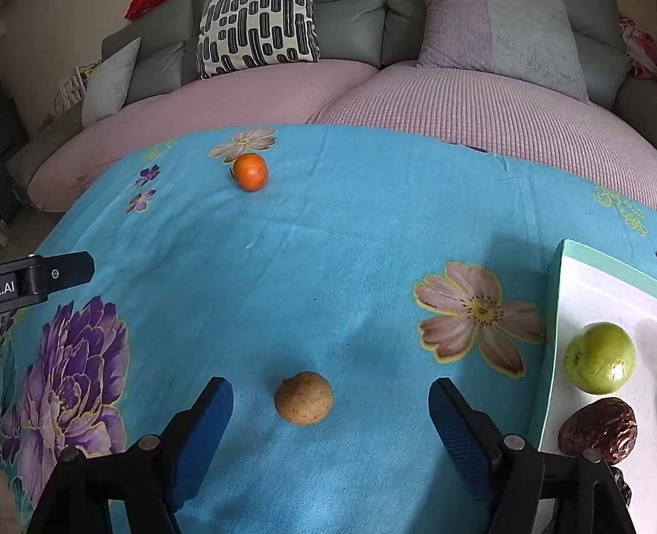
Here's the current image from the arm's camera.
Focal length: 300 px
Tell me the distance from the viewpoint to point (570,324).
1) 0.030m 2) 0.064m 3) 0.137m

3

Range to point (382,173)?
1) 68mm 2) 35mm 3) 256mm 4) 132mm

3

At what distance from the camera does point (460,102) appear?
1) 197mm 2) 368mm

2

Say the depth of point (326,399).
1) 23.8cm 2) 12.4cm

2

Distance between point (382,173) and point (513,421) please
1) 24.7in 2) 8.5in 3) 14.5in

2

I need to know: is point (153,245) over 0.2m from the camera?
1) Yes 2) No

1

